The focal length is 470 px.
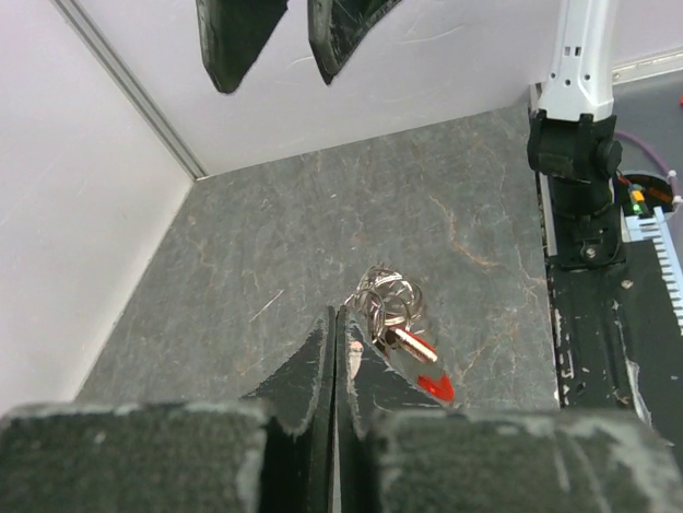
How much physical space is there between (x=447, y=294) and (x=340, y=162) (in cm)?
39.0

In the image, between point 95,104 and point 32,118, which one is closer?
point 32,118

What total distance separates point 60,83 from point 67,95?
2.1cm

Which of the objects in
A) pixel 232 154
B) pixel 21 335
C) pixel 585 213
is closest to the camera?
pixel 585 213

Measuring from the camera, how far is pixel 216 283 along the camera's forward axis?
0.789 metres

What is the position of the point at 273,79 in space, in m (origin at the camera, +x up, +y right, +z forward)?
(0.332, -0.127, 0.886)

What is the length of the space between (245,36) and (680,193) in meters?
0.587

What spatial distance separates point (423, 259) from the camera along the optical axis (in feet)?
2.121

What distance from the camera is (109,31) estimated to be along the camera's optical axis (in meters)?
0.873

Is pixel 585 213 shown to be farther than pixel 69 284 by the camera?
No

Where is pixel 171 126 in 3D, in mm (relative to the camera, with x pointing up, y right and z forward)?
(280, -367, 1016)

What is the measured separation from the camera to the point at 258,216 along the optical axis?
0.871m

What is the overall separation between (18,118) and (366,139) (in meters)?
0.583

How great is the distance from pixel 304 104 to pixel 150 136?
34.1cm

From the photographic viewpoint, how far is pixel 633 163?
611 millimetres

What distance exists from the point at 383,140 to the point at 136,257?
524 mm

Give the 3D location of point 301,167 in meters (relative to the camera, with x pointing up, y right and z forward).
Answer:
(0.172, -0.078, 0.921)

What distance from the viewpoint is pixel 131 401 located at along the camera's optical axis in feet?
2.257

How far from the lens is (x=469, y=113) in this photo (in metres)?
0.858

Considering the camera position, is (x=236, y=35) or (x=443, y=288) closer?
(x=236, y=35)

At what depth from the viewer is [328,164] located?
89.2 cm

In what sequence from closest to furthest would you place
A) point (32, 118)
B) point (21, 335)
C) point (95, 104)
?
1. point (21, 335)
2. point (32, 118)
3. point (95, 104)

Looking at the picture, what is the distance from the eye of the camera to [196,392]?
65.1 cm
